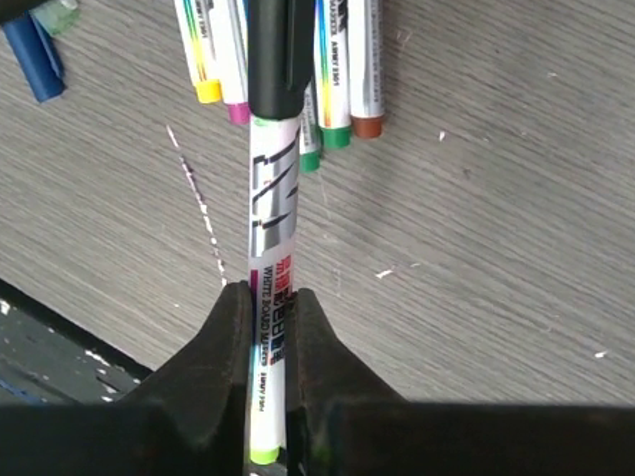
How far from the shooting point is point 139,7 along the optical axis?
213 millimetres

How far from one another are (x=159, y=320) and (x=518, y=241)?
0.16 m

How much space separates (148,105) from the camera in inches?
9.08

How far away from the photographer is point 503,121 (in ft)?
0.63

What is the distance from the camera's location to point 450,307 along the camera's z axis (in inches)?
9.08

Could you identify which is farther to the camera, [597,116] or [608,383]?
[608,383]

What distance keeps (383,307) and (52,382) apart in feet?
0.66

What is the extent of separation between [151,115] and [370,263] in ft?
0.33

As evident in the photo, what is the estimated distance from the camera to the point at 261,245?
130 millimetres

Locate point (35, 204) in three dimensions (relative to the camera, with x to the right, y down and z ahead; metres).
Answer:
(-0.129, -0.015, 0.275)

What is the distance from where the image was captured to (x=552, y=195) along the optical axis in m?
0.20

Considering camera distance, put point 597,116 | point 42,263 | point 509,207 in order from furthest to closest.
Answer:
point 42,263
point 509,207
point 597,116

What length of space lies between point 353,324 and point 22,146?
16.1 cm

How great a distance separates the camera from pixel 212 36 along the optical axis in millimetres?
200

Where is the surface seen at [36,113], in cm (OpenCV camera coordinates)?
(-11.7, -5.2, 25.0)

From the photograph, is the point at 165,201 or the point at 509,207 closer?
the point at 509,207

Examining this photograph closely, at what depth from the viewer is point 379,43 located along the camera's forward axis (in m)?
0.18

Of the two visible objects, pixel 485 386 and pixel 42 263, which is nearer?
pixel 485 386

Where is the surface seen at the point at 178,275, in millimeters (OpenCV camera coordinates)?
(-61, 16, 267)

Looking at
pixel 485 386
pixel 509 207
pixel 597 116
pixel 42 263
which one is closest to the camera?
pixel 597 116

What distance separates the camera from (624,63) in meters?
0.17

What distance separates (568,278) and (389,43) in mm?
97

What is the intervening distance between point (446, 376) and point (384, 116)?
0.11 m
